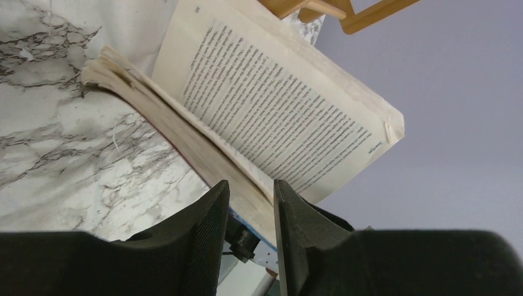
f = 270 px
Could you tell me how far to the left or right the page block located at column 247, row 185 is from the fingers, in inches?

0.1 inches left

